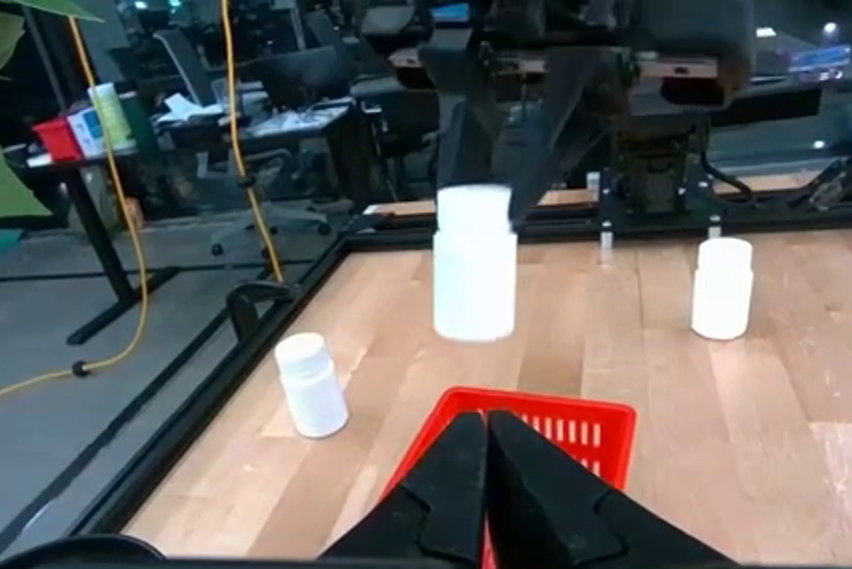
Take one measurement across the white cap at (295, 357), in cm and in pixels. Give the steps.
True span: about 3.5 cm
Opposite edges: (278, 363), (324, 348)
Span in the image = sqrt((324 - 278)^2 + (363 - 348)^2) = 48 px
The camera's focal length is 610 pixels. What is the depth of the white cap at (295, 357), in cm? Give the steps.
Depth = focal length * true span / span in the image = 610 * 3.5 / 48 = 44.5 cm
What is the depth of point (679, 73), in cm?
26.8
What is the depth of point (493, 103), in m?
0.316
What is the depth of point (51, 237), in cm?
443.7
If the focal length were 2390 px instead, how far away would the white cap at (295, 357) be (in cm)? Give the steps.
Depth = focal length * true span / span in the image = 2390 * 3.5 / 48 = 174.3 cm
